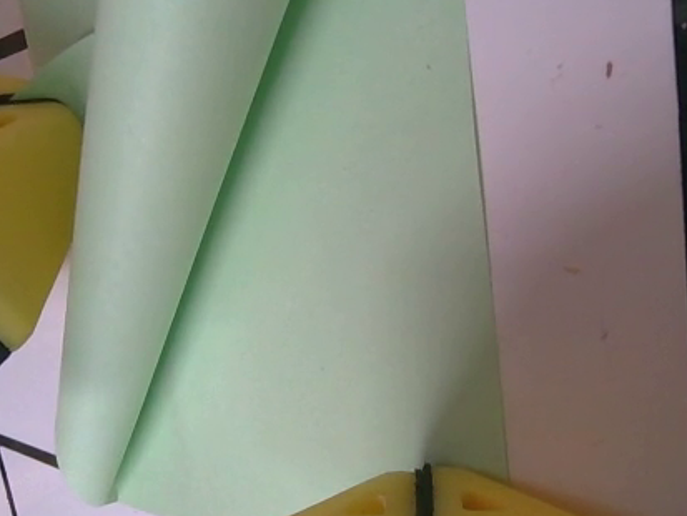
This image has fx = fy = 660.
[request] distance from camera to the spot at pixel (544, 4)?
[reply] 0.067 m.
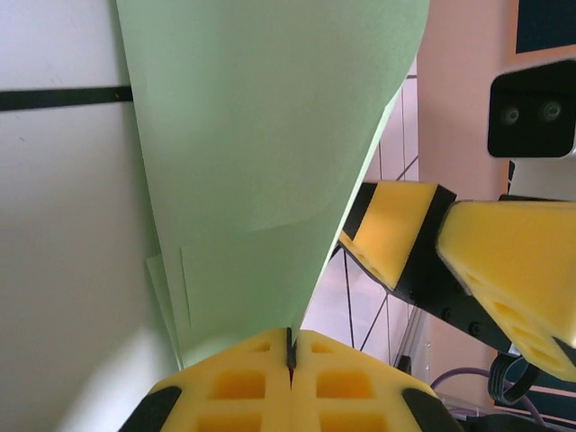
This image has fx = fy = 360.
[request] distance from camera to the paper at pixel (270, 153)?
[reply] 0.086 m.
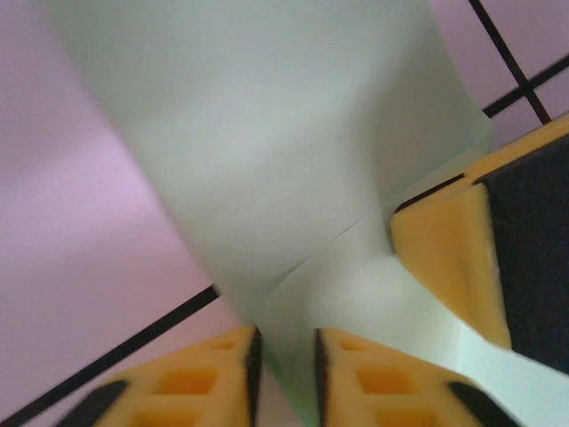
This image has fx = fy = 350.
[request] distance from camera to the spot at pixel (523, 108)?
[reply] 0.116 m.
